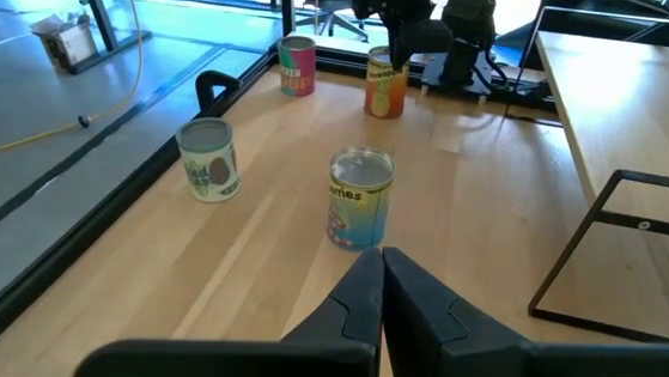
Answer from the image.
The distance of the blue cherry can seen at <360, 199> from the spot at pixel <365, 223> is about 3.6cm.
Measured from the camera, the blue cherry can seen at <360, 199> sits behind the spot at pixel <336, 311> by 31.8cm.
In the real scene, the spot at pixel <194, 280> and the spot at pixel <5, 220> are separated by 174.1cm, point to point.
